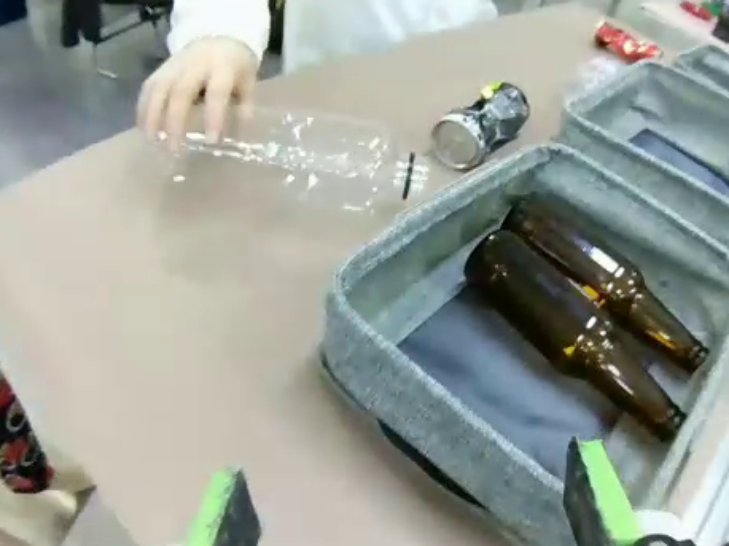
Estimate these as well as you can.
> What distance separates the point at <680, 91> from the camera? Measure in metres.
0.653 metres.
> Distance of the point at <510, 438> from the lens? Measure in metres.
0.355 metres.
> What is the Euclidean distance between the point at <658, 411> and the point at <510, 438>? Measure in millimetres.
105 millimetres.
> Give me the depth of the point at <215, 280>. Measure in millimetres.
425 millimetres.
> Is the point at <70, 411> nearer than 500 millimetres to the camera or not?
Yep.
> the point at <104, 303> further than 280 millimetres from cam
Yep.
